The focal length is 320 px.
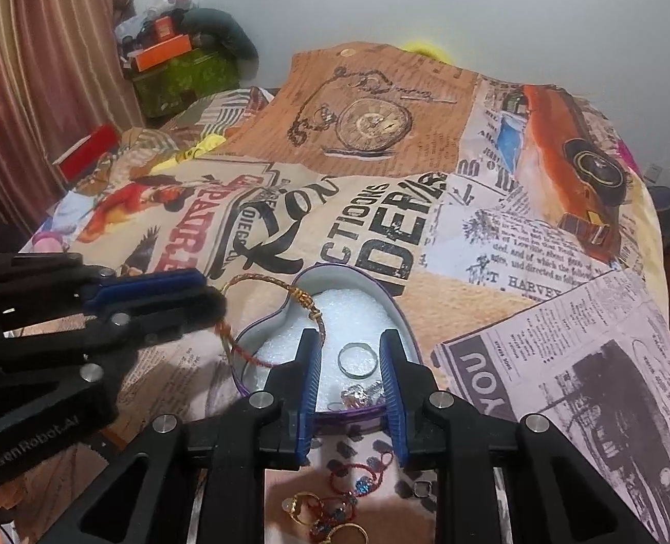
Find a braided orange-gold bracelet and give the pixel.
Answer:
[272,282]

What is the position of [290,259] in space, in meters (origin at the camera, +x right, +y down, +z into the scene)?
(-0.034, -0.009, 0.241)

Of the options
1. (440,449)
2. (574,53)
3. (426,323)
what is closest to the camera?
(440,449)

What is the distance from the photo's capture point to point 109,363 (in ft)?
0.235

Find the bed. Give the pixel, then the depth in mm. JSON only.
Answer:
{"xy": [536, 240], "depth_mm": 233}

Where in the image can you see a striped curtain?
[38, 51]

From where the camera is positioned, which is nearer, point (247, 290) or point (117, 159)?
point (247, 290)

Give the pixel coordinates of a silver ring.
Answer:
(357, 360)

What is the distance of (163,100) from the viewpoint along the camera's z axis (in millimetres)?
1285

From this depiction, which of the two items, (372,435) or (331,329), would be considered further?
(331,329)

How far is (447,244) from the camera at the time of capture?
23.6cm

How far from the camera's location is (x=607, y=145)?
41.1cm

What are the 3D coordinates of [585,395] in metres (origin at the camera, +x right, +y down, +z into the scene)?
(0.161, 0.082, 0.146)

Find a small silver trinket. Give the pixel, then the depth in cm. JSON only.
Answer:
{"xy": [363, 391], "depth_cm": 14.7}

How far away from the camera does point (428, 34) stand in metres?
1.011

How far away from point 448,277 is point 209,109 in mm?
1090

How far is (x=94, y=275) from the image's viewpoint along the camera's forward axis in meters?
0.108

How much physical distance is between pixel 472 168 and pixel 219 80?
1551 mm

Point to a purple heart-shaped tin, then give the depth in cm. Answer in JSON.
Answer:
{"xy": [272, 321], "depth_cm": 17.8}

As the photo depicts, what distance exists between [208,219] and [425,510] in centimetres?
29.4

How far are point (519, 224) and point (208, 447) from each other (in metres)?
0.287

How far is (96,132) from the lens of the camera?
0.876m

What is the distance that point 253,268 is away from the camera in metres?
0.238
